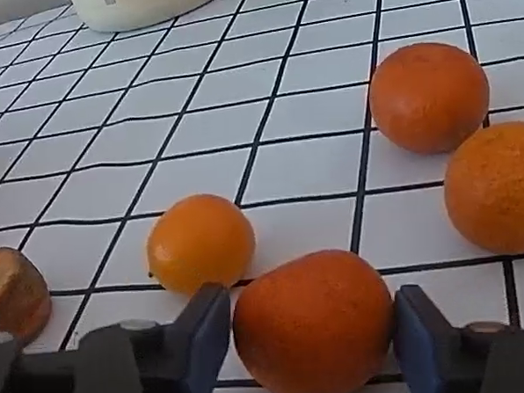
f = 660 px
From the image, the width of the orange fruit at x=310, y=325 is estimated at 3.4 centimetres.
